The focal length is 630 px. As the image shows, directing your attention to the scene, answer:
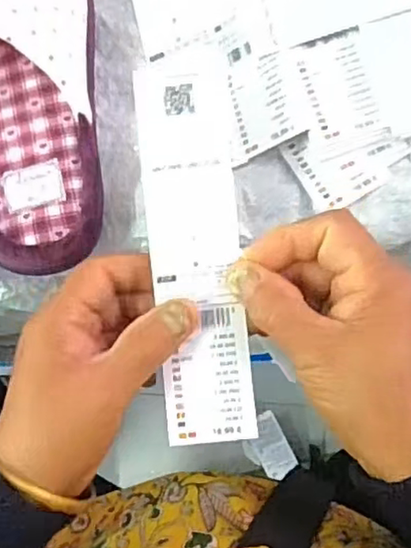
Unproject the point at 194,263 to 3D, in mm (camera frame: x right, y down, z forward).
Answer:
(-7, -3, 320)

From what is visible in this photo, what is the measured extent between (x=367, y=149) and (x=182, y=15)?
0.468 ft

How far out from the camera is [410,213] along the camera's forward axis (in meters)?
0.379

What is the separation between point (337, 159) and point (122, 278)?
142 millimetres

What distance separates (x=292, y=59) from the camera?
1.271ft

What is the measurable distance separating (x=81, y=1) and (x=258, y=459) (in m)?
0.619

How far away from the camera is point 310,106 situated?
0.379 meters

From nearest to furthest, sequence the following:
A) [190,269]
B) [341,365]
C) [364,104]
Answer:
[341,365]
[190,269]
[364,104]

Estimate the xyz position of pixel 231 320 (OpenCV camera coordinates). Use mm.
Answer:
(12, 25, 316)

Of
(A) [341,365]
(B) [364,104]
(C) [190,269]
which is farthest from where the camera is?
(B) [364,104]

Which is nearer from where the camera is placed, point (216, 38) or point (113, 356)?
point (113, 356)

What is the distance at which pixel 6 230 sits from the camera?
0.364 meters

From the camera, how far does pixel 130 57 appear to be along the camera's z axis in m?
0.419

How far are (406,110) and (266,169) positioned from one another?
0.080 metres

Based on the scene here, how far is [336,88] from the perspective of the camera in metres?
0.381

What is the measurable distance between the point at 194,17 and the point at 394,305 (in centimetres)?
22.8

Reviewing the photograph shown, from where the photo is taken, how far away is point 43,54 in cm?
36.0

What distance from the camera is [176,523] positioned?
0.320 m

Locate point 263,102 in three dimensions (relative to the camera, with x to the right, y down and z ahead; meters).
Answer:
(0.032, -0.095, 0.388)

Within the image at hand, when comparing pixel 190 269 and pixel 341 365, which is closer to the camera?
pixel 341 365

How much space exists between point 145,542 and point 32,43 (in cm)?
27.6

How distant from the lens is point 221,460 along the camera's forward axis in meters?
0.863
